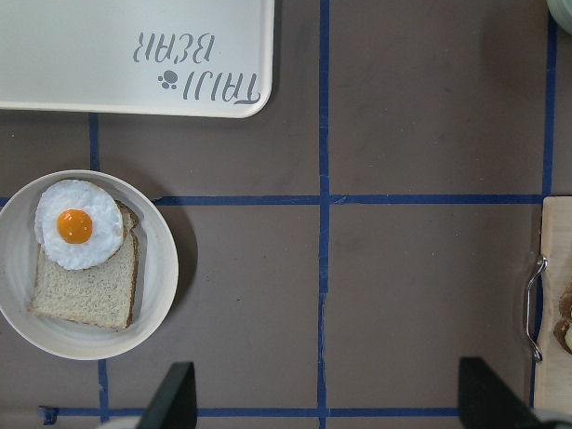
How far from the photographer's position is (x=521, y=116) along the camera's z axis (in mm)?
447

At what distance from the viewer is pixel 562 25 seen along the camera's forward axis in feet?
1.385

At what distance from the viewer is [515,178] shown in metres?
0.453

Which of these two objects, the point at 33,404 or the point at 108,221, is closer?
the point at 108,221

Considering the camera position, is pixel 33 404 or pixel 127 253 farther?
pixel 33 404

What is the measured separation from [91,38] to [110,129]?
9.4 cm

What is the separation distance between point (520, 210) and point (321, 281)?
0.225 metres

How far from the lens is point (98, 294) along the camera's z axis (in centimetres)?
45.5

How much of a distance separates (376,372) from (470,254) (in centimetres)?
16.4

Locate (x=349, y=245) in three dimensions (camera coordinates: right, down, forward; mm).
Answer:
(68, 33, 463)

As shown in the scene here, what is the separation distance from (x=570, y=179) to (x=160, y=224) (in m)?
0.431

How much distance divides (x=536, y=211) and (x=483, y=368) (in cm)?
38.5

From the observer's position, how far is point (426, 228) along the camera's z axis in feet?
1.507

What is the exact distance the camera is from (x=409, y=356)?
0.472 meters

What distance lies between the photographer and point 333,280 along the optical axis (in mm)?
466

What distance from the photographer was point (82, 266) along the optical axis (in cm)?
44.5

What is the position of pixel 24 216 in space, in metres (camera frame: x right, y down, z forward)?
(-0.271, 0.002, 0.452)

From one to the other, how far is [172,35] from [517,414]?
44.5 cm

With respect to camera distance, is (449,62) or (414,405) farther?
(414,405)

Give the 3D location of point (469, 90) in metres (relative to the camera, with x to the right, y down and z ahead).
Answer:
(0.190, -0.128, 0.445)

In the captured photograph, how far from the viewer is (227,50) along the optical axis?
44.5cm
